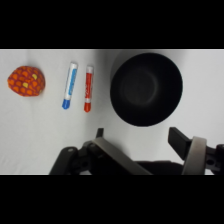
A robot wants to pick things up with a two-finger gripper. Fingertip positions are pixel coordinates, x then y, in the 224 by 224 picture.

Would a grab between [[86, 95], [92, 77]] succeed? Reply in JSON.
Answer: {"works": false, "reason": "too_narrow"}

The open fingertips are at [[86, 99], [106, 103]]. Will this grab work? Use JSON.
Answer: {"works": false, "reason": "finger_hits_object"}

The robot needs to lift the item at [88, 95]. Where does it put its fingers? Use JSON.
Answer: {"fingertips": [[81, 89], [96, 91]]}

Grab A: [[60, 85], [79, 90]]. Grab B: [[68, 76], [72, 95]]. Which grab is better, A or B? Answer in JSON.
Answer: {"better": "A", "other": "too_narrow"}

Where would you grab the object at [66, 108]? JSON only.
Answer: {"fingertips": [[62, 85], [77, 89]]}

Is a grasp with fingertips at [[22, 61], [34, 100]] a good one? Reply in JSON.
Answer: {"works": true}

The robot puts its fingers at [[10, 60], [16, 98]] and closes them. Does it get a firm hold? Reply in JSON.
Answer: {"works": false, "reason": "slips"}

